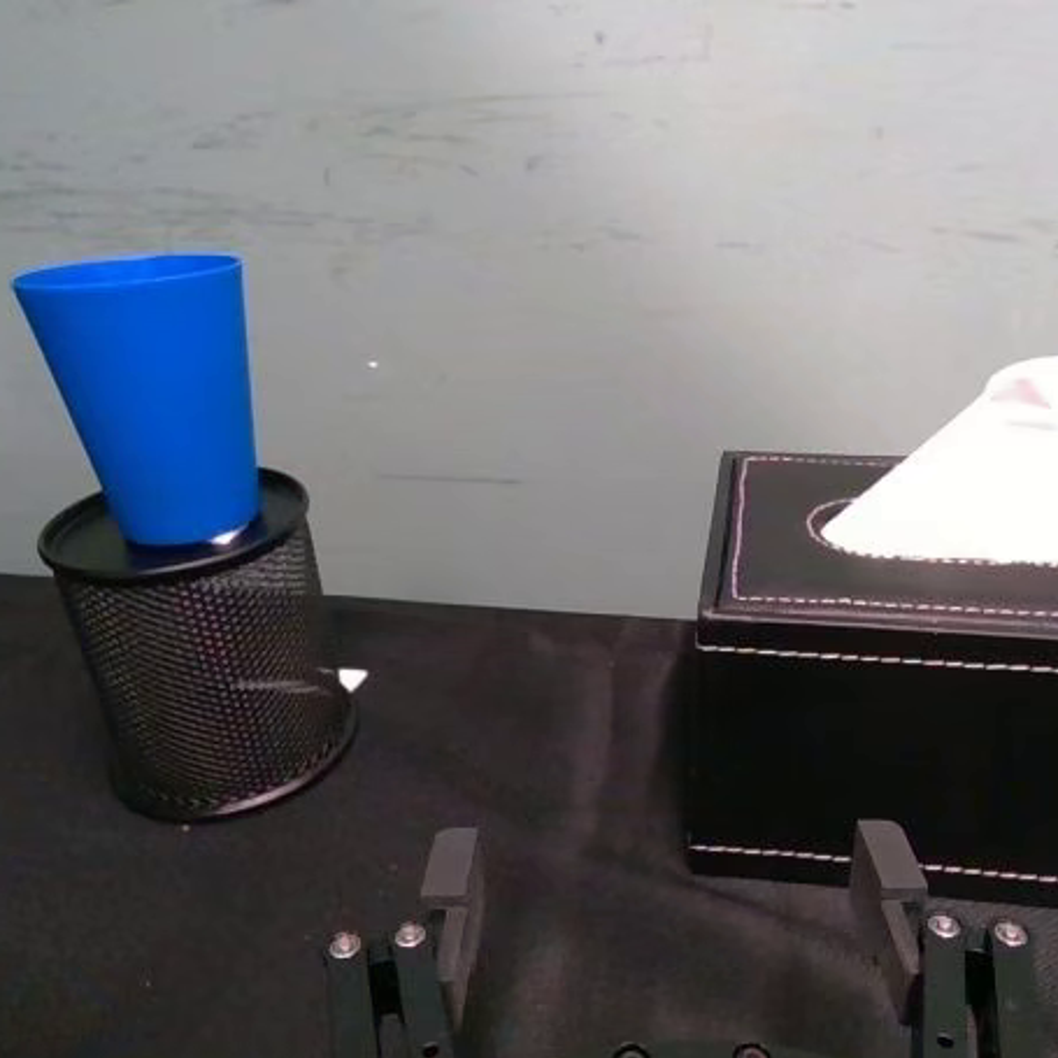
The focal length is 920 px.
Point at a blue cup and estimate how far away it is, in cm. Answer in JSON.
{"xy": [152, 396], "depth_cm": 26.2}
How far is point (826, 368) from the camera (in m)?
0.62
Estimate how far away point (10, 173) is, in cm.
67.4
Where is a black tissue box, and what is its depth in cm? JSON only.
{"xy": [1021, 701], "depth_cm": 24.0}
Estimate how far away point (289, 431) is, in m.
0.73
